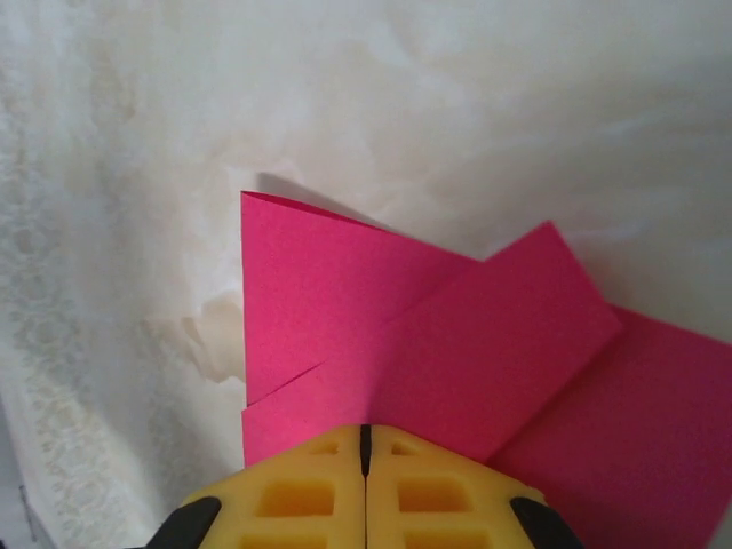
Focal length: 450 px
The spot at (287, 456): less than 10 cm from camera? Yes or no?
yes
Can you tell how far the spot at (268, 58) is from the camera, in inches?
The spot at (268, 58) sits about 3.6 in away.
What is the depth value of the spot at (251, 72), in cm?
It's about 9.6 cm away.
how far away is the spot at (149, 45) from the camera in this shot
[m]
Estimated at 0.122 m.
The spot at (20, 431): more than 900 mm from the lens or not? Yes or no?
no
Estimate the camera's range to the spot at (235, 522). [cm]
About 5.8 cm.
